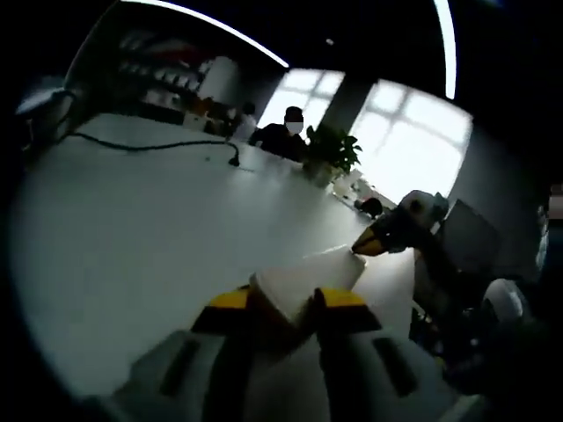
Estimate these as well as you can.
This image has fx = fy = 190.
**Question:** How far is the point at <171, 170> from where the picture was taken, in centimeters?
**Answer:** 23.2 cm

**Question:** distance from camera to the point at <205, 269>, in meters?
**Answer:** 0.115 m

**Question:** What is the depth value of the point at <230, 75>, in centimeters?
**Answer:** 375.7 cm

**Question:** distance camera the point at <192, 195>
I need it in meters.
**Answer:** 0.200 m

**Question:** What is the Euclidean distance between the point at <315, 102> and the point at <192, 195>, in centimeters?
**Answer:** 354.0 cm

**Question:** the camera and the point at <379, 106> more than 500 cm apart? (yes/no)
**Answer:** no

